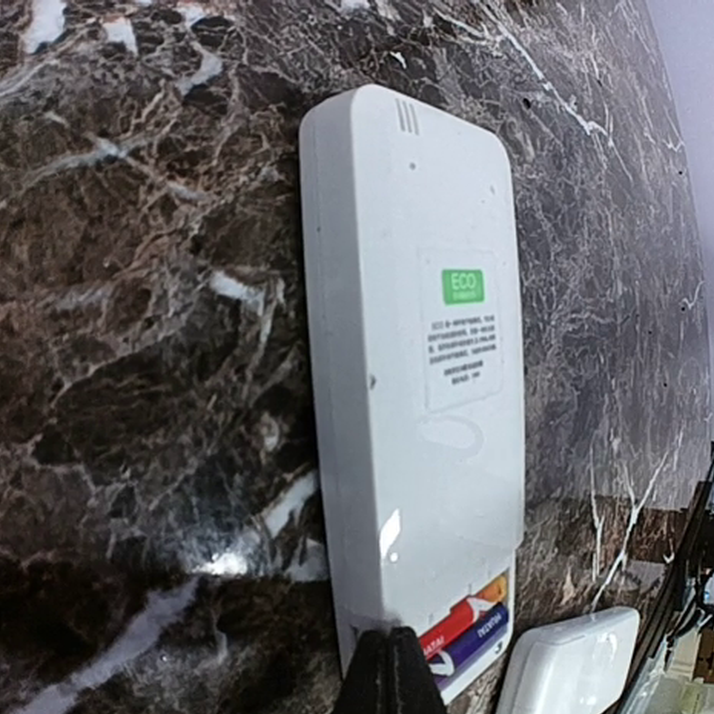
Query: How much approach distance remains between the fingertips and the blue-purple battery at 487,630?
[A] 0.04 m
[B] 0.09 m
[C] 0.01 m
[D] 0.02 m
Result: [D]
Query: can u tell if the blue-purple battery at 487,630 is left or right of gripper
[A] left
[B] right
Result: [B]
